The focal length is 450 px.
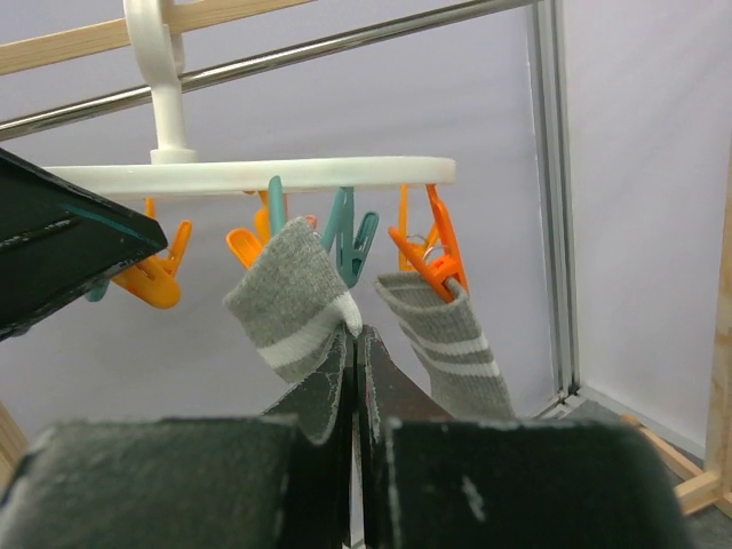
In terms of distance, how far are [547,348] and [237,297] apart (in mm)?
694

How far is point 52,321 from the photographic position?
402 mm

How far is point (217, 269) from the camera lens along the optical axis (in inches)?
18.03

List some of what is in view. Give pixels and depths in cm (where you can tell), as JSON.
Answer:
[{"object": "white round hanger", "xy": [252, 174]}, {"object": "grey sock", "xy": [286, 291], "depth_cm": 14.9}, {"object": "orange clothespin", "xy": [430, 257]}]

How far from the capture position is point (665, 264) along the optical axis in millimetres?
551

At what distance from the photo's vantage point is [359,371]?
4.16 inches

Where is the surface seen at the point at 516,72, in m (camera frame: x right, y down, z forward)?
(0.194, -0.259, 0.567)

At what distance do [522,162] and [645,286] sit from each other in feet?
0.758

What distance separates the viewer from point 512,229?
0.638 metres

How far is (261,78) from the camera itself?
430 millimetres

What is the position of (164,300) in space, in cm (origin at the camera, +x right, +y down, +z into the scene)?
(-9.4, 1.2, 21.0)

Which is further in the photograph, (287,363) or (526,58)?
(526,58)

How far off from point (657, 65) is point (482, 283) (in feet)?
1.054

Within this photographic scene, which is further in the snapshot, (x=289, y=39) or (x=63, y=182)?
(x=289, y=39)

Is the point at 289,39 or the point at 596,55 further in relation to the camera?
the point at 596,55

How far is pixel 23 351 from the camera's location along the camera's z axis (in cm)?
39.7

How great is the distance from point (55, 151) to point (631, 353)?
738 mm

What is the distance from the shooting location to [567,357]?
2.432 feet
